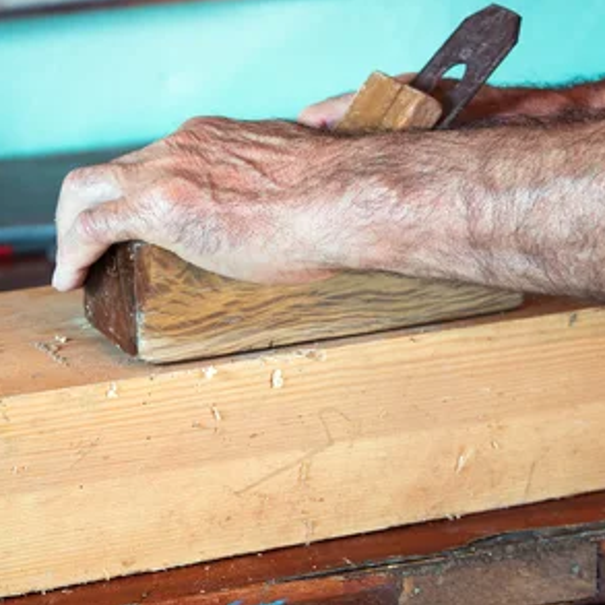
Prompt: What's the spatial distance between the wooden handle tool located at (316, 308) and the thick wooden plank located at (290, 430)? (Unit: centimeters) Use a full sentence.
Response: The straight-line distance between the wooden handle tool located at (316, 308) and the thick wooden plank located at (290, 430) is 5.1 centimeters.

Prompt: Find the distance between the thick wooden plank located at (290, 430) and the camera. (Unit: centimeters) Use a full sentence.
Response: The thick wooden plank located at (290, 430) lies at roughly 99.5 centimeters from the camera.

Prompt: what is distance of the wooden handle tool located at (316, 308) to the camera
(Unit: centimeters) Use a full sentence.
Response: The wooden handle tool located at (316, 308) is at a depth of 99.9 centimeters.

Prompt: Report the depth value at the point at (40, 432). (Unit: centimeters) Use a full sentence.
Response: Looking through the camera, the point at (40, 432) is about 95.5 centimeters away.

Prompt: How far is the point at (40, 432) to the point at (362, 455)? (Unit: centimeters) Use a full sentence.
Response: The distance separating the point at (40, 432) and the point at (362, 455) is roughly 14.1 centimeters.

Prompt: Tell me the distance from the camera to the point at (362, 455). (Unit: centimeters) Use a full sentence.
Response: The distance from the camera to the point at (362, 455) is 101.3 centimeters.

